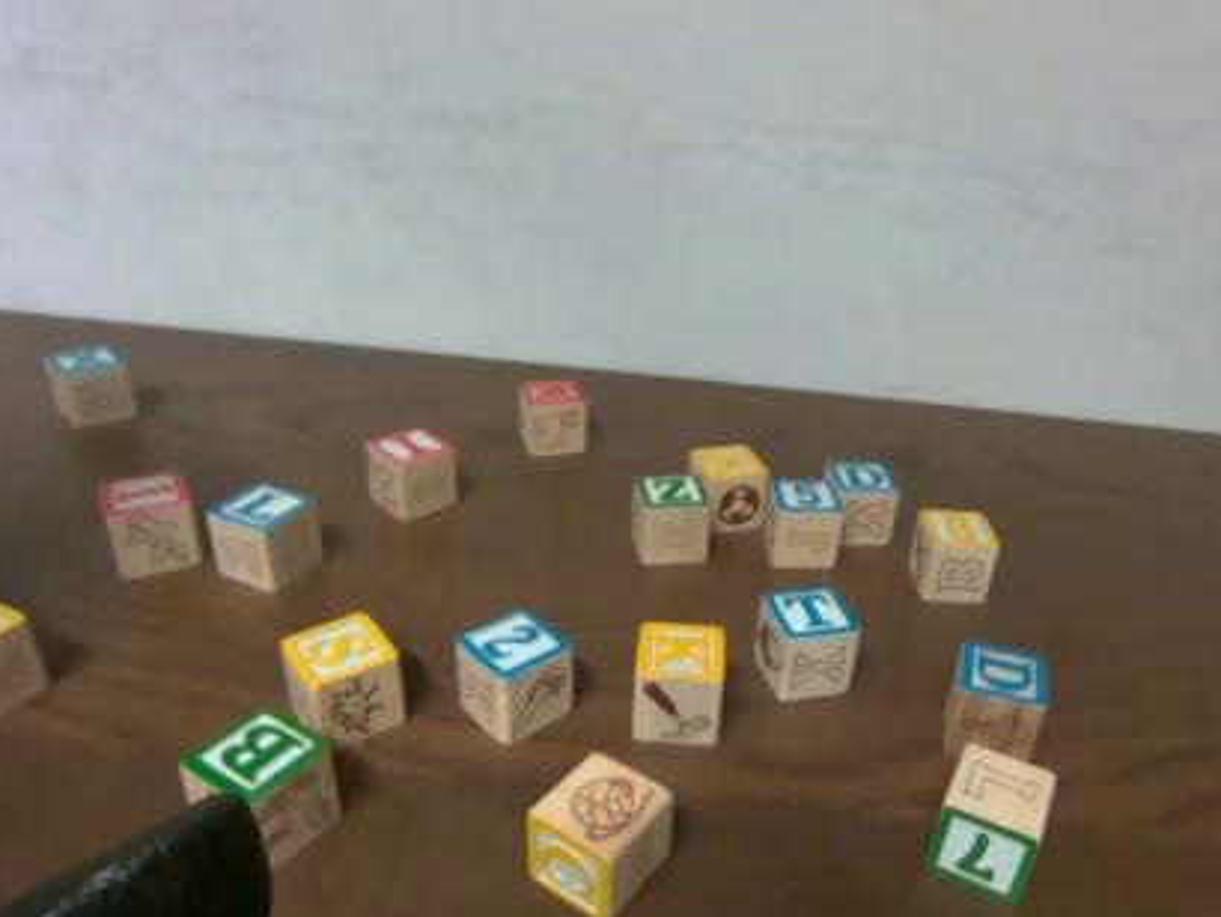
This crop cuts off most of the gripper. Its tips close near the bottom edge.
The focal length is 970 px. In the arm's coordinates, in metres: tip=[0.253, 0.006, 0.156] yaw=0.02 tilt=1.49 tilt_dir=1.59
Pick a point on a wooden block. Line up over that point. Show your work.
Wooden block: pixel (603, 817)
Where the gripper would land: below the image
Offset right in the image ≈ -0.031 m
Offset up in the image ≈ 0.131 m
Image right, in the arm's axes = (cos(yaw), sin(yaw)) = (cos(0.02), sin(0.02)) = (1.000, 0.020)
Image up, in the arm's axes = (-sin(yaw), cos(yaw)) = (-0.020, 1.000)
Move = offset right · image right + offset up · image up = -0.031 · (1.000, 0.020) + 0.131 · (-0.020, 1.000) = (-0.034, 0.130) m
Target = tip + move = (0.253, 0.006) + (-0.034, 0.130) = (0.219, 0.136) m
Length of the move = √((-0.034)² + 0.130²) = 0.134 m
Lined up before moving (within 0.02 m)? 0.134 ≥ 0.02, so no
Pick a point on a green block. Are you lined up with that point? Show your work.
Green block: pixel (984, 852)
Where the gripper would land: below the image
Offset right in the image ≈ 0.083 m
Offset up in the image ≈ 0.142 m
Image right, in the arm's axes = (cos(yaw), sin(yaw)) = (cos(0.02), sin(0.02)) = (1.000, 0.020)
Image up, in the arm's axes = (-sin(yaw), cos(yaw)) = (-0.020, 1.000)
Move = offset right · image right + offset up · image up = 0.083 · (1.000, 0.020) + 0.142 · (-0.020, 1.000) = (0.080, 0.144) m
Target = tip + move = (0.253, 0.006) + (0.080, 0.144) = (0.333, 0.150) m
Length of the move = √(0.080² + 0.144²) = 0.165 m
Lined up (within 0.02 m)? 0.165 ≥ 0.02, so no
